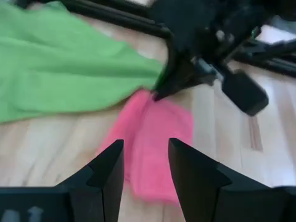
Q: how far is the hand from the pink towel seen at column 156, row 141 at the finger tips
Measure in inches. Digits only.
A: 6.6
